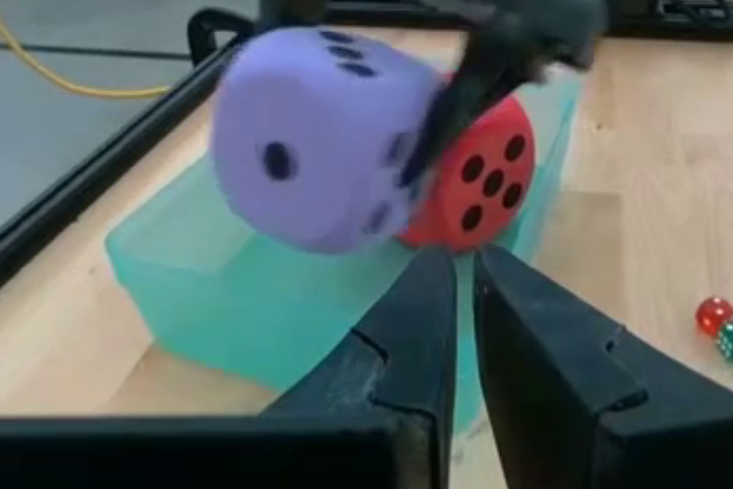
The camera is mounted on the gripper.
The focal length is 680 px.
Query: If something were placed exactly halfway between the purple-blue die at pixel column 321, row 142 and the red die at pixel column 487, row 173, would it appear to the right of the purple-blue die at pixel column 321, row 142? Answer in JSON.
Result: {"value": "yes"}
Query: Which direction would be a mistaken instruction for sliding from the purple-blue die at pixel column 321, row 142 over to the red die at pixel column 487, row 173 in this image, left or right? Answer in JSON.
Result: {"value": "left"}
